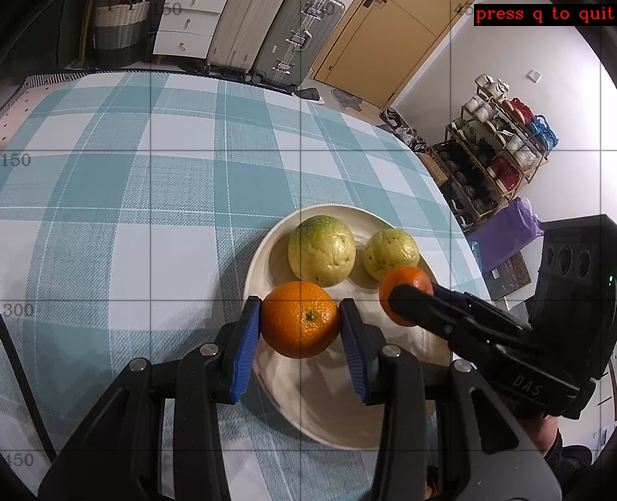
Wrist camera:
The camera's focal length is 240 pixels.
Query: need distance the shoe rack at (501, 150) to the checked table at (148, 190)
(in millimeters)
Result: 1784
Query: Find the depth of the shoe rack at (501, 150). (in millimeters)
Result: 1114
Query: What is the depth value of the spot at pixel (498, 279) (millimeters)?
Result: 1244
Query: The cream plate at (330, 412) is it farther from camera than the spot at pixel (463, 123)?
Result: Nope
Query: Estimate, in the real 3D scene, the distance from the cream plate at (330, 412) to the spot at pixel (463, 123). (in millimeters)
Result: 1865
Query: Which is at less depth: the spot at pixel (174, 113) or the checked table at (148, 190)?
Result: checked table at (148, 190)
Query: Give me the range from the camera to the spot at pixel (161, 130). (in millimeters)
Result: 189
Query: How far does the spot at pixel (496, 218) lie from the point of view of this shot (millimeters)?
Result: 1141
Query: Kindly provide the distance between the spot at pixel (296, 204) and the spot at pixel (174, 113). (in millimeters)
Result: 174
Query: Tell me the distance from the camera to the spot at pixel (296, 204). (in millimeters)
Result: 222
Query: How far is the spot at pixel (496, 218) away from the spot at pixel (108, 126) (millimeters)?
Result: 1659
